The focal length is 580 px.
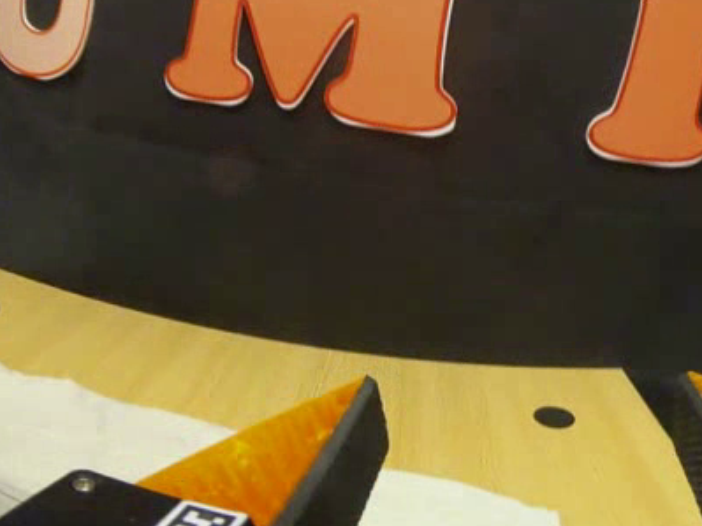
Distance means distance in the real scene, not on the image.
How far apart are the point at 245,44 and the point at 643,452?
727 millimetres

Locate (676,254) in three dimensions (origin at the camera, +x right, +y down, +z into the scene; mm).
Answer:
(405, 1, 625)

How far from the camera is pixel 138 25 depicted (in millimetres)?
614

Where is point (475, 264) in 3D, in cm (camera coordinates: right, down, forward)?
(15.3, 0.4, 68.4)

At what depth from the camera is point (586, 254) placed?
648 millimetres

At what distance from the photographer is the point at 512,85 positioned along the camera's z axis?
558 millimetres

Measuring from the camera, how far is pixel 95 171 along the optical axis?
28.36 inches

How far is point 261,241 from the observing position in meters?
0.73

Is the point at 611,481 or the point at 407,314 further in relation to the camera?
the point at 407,314

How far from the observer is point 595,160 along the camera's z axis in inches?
22.97

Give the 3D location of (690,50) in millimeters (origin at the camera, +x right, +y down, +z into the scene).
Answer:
(369, -260, 492)

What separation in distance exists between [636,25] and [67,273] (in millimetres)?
893

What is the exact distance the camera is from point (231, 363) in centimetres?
76.1

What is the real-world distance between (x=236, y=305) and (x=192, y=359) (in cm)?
11.2

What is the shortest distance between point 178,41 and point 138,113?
119 mm

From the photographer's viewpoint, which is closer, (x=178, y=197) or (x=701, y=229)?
(x=701, y=229)

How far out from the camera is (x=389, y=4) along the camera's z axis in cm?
53.9

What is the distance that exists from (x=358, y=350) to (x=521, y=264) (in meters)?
0.28

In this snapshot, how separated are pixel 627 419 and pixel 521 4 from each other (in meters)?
0.62

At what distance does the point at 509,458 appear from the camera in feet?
1.98
